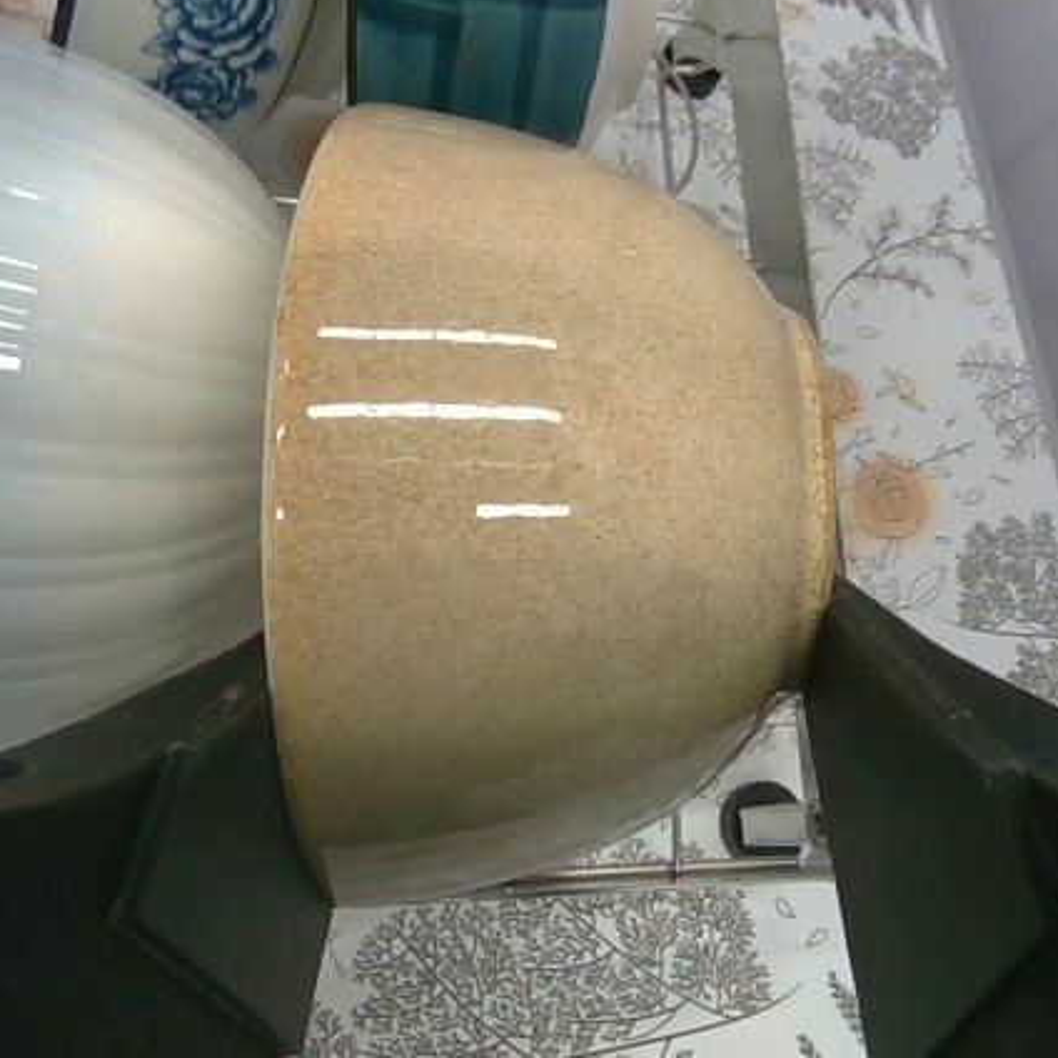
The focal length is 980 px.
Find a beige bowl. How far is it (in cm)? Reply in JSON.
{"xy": [550, 472], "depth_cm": 10.3}
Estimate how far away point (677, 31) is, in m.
0.362
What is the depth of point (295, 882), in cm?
10.5
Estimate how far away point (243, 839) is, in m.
0.090
